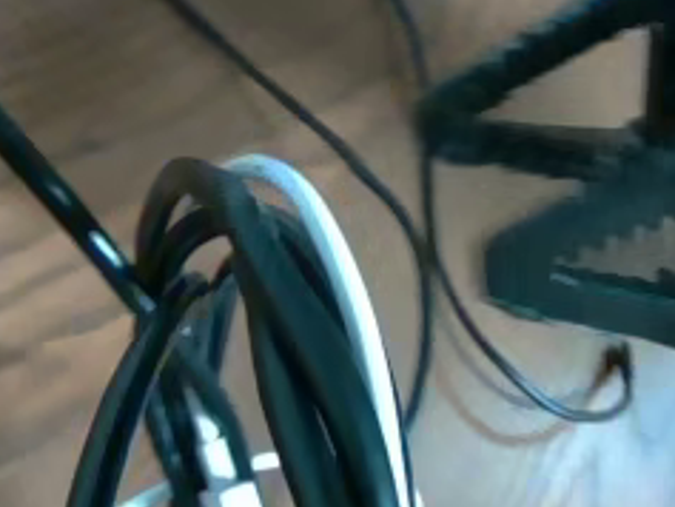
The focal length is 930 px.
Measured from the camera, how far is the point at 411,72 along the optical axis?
450mm

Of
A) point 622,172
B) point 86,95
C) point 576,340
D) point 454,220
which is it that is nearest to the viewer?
point 622,172

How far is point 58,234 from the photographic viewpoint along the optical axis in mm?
267

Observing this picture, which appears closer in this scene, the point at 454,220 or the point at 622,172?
the point at 622,172

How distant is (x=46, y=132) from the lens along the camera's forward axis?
27.7 cm

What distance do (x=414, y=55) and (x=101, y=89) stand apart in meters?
0.201

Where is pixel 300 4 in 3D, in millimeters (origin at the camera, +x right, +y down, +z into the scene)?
(-15, -108, 403)

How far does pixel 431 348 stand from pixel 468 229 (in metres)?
0.079

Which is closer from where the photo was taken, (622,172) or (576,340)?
(622,172)

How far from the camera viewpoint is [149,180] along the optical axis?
0.300 metres

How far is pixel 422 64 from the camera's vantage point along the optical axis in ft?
1.522

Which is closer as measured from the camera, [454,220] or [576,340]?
[454,220]

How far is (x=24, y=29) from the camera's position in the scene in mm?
287

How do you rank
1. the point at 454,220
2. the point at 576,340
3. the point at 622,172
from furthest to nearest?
the point at 576,340 → the point at 454,220 → the point at 622,172

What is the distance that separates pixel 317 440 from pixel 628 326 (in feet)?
0.338

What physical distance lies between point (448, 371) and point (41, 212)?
17.8 cm

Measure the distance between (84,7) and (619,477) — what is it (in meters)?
0.319

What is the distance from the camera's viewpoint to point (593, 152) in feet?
0.718

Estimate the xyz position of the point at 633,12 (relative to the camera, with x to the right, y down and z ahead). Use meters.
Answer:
(0.066, -0.053, 0.202)

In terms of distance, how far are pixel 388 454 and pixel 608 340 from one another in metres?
0.432

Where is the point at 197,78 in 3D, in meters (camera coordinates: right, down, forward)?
(-0.049, -0.063, 0.336)

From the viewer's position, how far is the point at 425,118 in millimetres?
216

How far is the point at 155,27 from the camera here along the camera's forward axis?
12.99 inches
